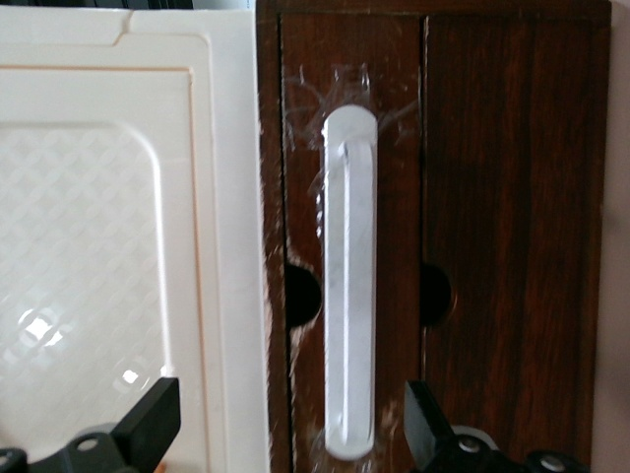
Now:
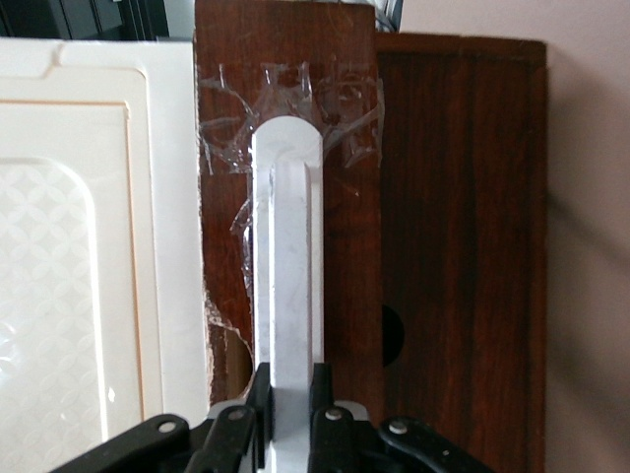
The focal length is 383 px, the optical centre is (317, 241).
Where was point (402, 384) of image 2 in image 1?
[452, 345]
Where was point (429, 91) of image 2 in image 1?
[487, 53]
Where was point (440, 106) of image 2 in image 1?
[497, 69]
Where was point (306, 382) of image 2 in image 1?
moved
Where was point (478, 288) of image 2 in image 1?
[531, 252]
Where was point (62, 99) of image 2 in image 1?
[132, 65]
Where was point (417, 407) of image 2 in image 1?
[467, 367]
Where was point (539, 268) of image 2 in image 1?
[594, 233]
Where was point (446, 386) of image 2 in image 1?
[495, 348]
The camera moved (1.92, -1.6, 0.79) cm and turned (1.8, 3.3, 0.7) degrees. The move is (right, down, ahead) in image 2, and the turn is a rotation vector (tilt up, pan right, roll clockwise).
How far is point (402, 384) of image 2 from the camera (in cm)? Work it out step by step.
In image 1: (452, 345)
Lens distortion: small
Corrected for the turn = (452, 345) rotated by (-1.8, -3.3, -0.7) degrees = (430, 354)
Disparity in y = 354 − 384 = -30 px
Pixels from centre = 354 − 241 = 113 px
Depth = (focal length × move down − pixels from centre × move ahead) ÷ disparity = (383 × (-1.6) − 113 × 0.79) ÷ (-30) = (-612.8 − 89.27) ÷ (-30) = -702.07 ÷ (-30) = 23.4 cm
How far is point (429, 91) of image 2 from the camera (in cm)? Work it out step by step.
In image 1: (487, 53)
Lens distortion: small
Corrected for the turn = (487, 53) rotated by (-1.8, -3.3, -0.7) degrees = (457, 70)
Disparity in x = 457 − 429 = 28 px
Pixels from centre = 457 − 317 = 140 px
Depth = (focal length × move right − pixels from centre × move ahead) ÷ disparity = (383 × 1.92 − 140 × 0.79) ÷ 28 = (735.36 − 110.6) ÷ 28 = 624.76 ÷ 28 = 22.3 cm
